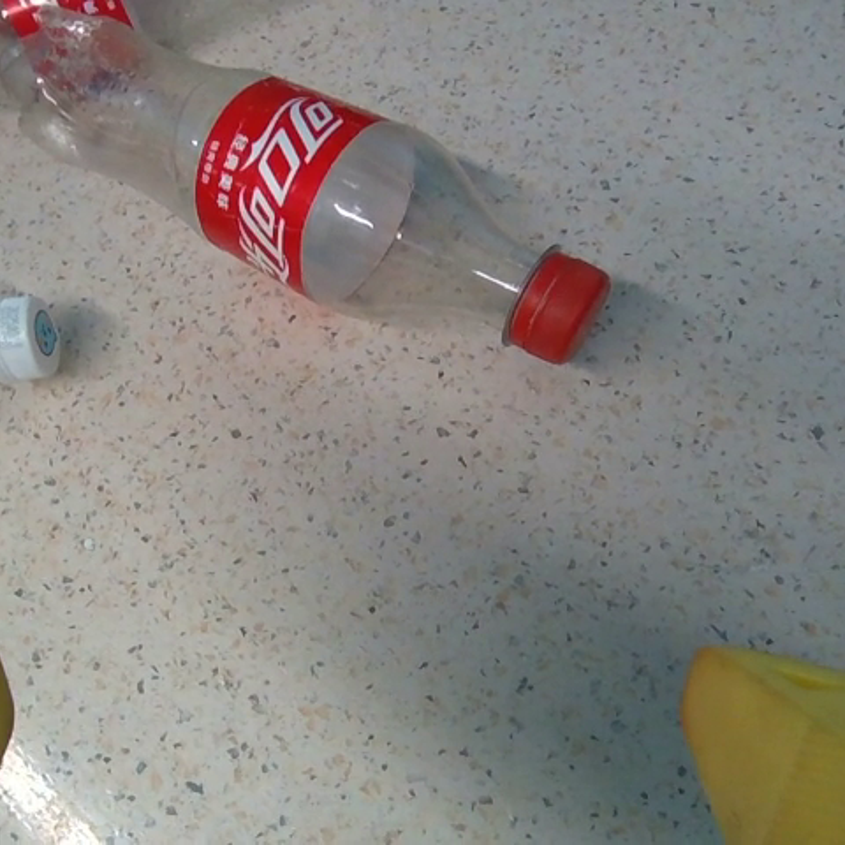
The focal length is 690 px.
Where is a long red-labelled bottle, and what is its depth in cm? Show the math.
Position in the image: (340, 201)
Edge pixels: (269, 276), (335, 101)
Size in pixels = sqrt((335 - 269)^2 + (276 - 101)^2) = 187 px
Actual size: about 5.7 cm
Depth = focal length * actual size / size in pixels = 690 * 5.7 / 187 = 21.0 cm
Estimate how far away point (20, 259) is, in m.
0.293
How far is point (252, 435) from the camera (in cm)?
23.9
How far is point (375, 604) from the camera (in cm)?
20.9
